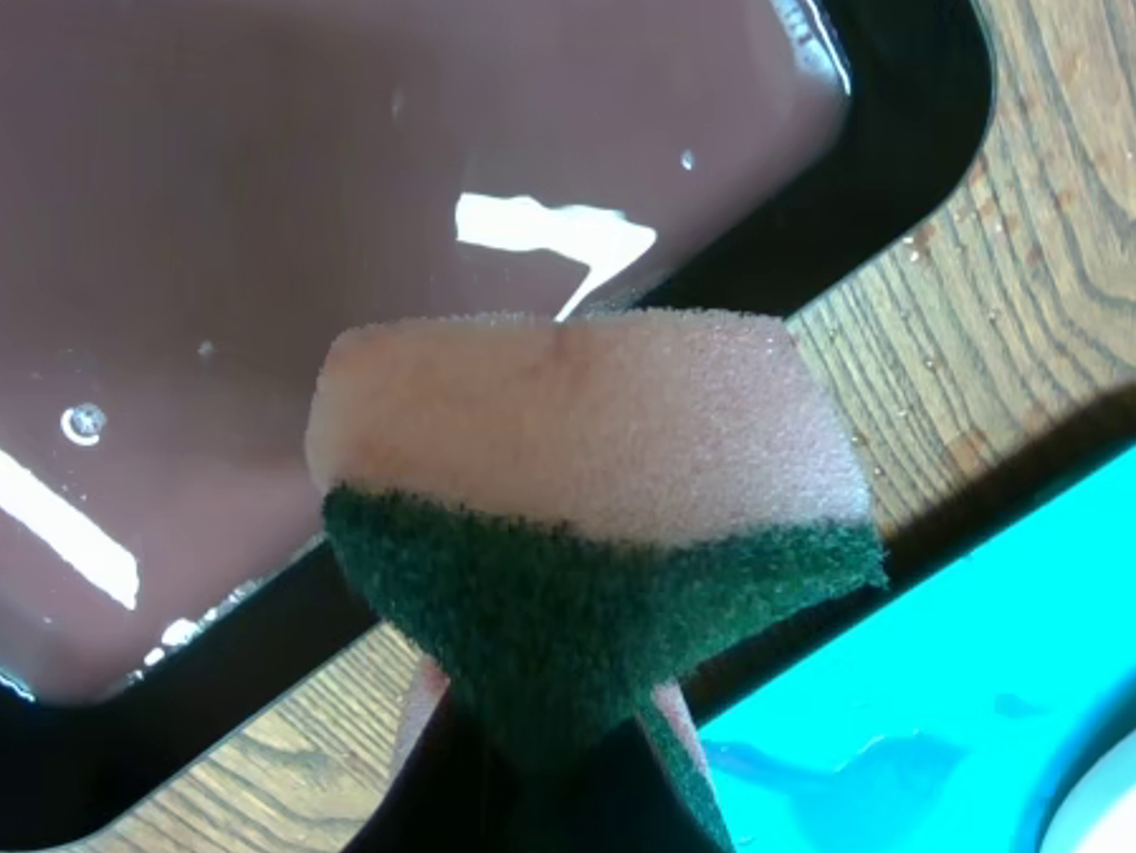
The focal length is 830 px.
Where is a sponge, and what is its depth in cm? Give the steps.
Pixel: (588, 474)
Edges: (501, 752), (661, 312)
Size in the image = √((661 - 501)² + (752 - 312)²) = 468 px
Actual size ≈ 4.3 cm
Depth = focal length · actual size / size in the image = 830 · 4.3 / 468 = 7.6 cm
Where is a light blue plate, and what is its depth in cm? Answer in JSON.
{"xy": [914, 745], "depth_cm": 28.5}
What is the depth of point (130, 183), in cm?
16.7
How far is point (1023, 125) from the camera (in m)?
0.205
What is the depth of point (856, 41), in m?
0.178
